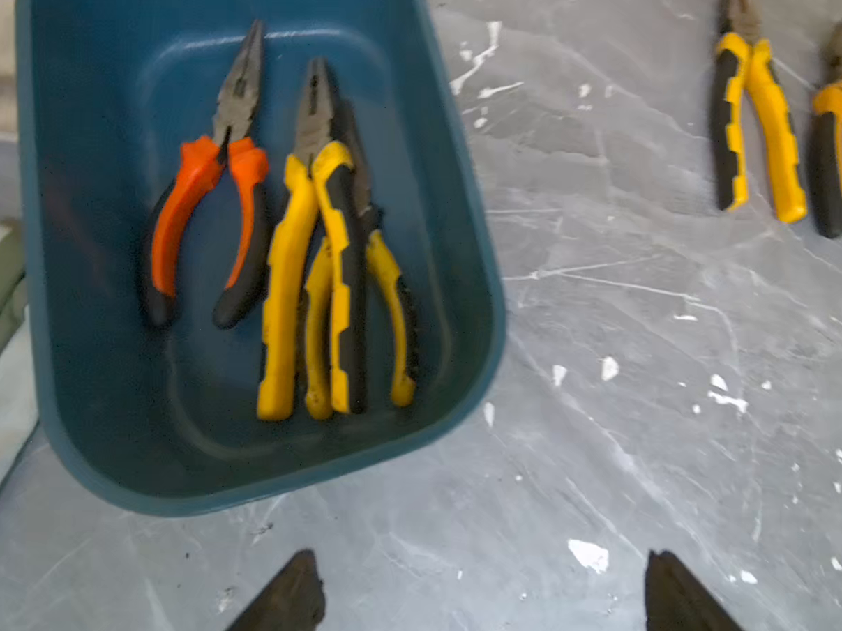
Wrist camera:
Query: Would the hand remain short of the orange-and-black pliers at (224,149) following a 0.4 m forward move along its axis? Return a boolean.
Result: False
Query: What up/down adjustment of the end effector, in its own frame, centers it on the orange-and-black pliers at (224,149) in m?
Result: 0.050 m up.
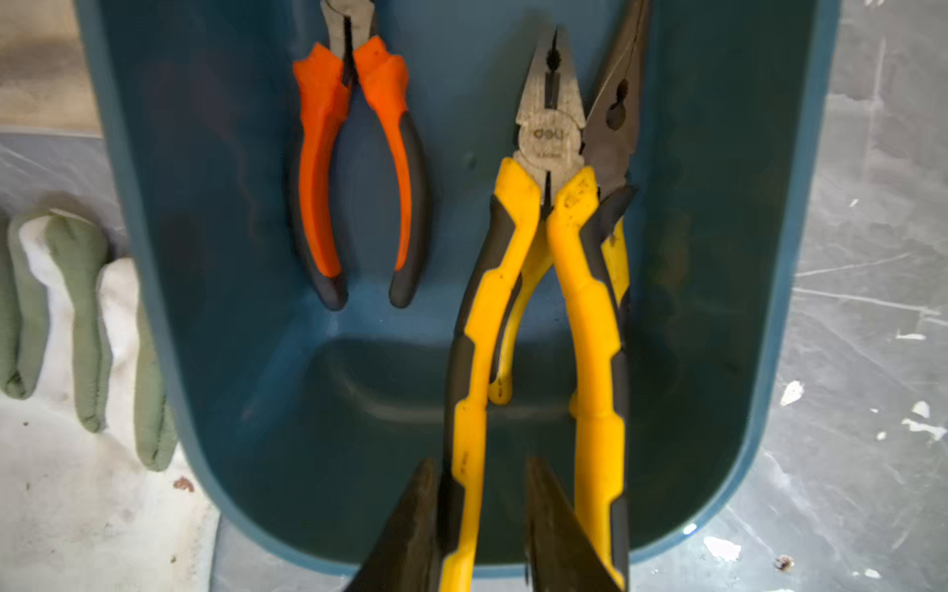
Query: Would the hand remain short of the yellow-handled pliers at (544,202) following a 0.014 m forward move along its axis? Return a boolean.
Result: True
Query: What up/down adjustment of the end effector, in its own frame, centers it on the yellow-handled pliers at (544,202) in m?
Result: 0.066 m up.
